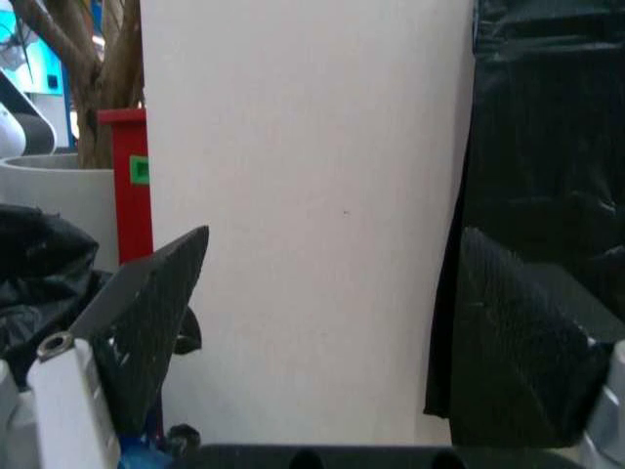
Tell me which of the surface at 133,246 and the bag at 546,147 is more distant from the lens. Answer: The surface at 133,246
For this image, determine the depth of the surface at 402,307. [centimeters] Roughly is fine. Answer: Approx. 43 cm
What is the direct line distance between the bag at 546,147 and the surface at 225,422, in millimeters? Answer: Approx. 506 mm
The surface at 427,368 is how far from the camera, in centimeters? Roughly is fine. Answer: Approx. 44 cm
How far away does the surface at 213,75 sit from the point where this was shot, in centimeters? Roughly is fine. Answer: Approx. 40 cm
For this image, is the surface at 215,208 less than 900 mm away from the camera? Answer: Yes
